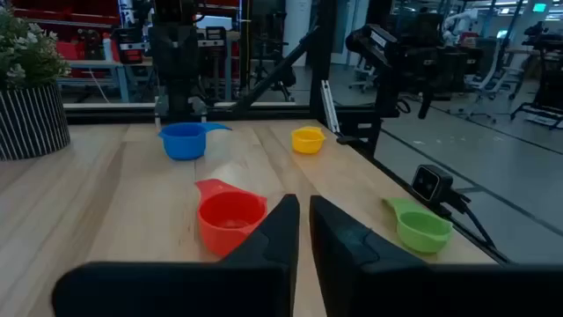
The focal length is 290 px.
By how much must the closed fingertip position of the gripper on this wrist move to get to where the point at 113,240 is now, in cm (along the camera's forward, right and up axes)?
(21.2, -20.3, -7.1)

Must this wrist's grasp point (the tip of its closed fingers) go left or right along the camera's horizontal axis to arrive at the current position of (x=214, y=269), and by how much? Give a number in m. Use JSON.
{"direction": "left", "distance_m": 0.019}

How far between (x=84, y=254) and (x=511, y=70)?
15.622 ft

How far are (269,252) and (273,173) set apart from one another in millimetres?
433

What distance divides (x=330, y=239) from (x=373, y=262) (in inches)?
0.85

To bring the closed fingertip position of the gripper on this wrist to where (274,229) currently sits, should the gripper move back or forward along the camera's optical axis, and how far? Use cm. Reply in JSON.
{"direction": "back", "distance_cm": 3.5}

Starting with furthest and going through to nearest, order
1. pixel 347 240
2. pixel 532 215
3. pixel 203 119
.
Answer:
pixel 532 215 → pixel 203 119 → pixel 347 240

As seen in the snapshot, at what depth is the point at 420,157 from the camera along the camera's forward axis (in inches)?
104.73

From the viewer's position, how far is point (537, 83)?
12.151 ft

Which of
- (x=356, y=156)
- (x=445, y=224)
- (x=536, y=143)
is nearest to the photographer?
(x=445, y=224)

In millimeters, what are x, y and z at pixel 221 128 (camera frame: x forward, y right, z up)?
(681, -149, 79)

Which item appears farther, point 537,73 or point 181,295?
point 537,73

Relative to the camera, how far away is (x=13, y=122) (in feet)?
1.482

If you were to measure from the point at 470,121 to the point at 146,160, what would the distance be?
4.405 m

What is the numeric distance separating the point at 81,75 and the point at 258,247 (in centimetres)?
399.0

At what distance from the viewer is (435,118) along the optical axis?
3.875m

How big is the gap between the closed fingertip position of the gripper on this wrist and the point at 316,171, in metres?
0.408

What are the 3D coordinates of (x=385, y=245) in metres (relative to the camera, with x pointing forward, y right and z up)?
(0.067, 0.024, -0.020)

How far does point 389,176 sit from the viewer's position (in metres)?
0.516

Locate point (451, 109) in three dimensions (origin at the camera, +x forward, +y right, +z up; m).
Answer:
(4.048, 2.411, 0.741)

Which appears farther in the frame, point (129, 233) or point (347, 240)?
point (129, 233)

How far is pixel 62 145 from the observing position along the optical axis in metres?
0.524

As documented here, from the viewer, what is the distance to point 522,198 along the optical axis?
214.6cm

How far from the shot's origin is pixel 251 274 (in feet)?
0.113

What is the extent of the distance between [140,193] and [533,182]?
10.055 feet

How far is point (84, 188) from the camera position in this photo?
409 mm

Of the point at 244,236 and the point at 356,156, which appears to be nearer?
the point at 244,236
